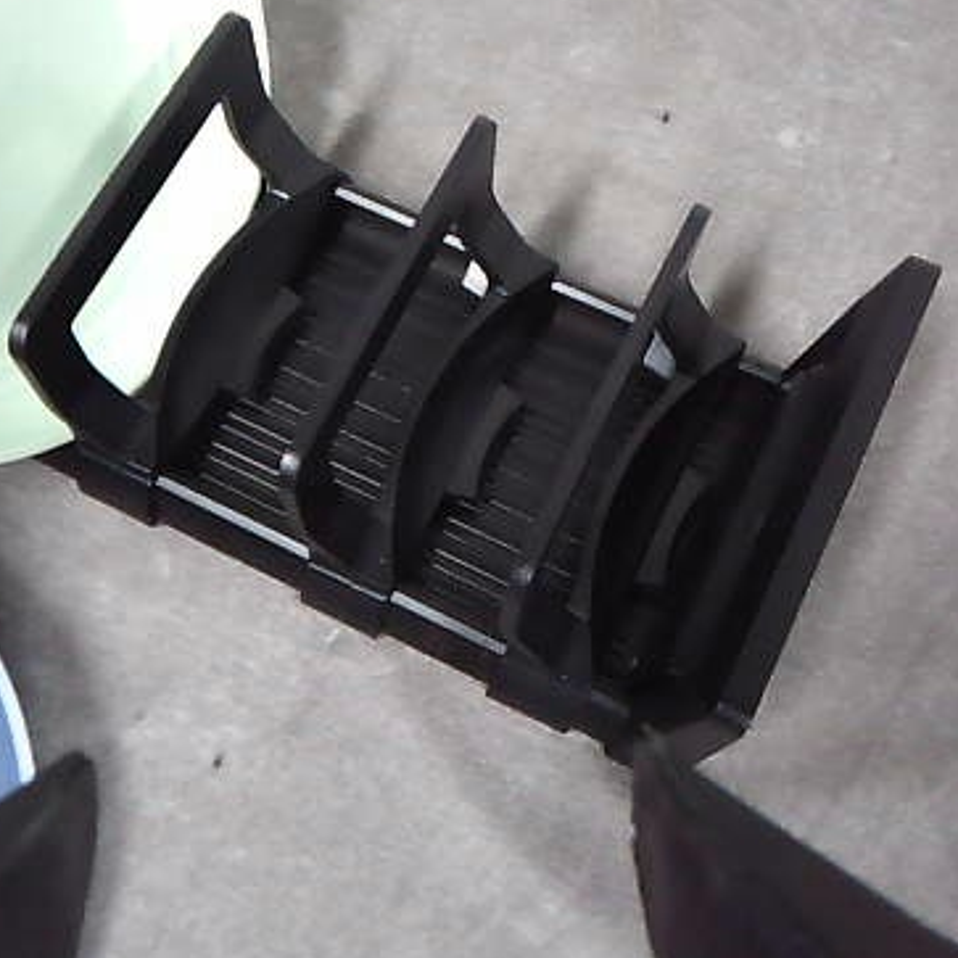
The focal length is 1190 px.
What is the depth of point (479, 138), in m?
0.287
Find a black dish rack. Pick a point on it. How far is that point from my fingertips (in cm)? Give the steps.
Where the fingertips would meet: pixel (368, 788), depth: about 12.3 cm
Black dish rack: pixel (650, 460), depth: about 31.1 cm
Ahead = object depth - fingertip depth = 31.1 - 12.3 = 18.8 cm
Right of the fingertips: about 7.5 cm
Down from the fingertips: about -4.1 cm
Straight-line distance = sqrt(ahead^2 + right^2 + down^2) = sqrt(18.8^2 + 7.5^2 + (-4.1)^2) = 20.7 cm
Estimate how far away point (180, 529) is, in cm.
32.6
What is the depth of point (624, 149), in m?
0.372
